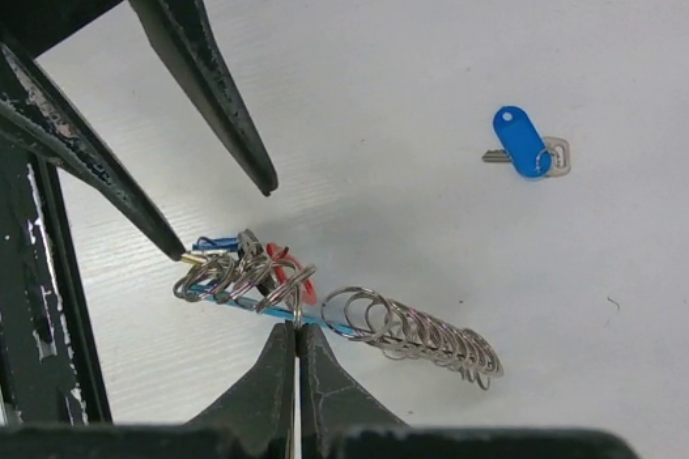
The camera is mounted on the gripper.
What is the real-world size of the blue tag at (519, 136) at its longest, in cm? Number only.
4.9
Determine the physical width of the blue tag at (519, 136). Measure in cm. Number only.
2.1
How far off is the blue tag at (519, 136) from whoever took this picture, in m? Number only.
0.309
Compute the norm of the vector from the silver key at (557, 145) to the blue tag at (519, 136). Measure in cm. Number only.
2.5
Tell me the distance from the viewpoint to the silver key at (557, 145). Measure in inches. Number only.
12.3
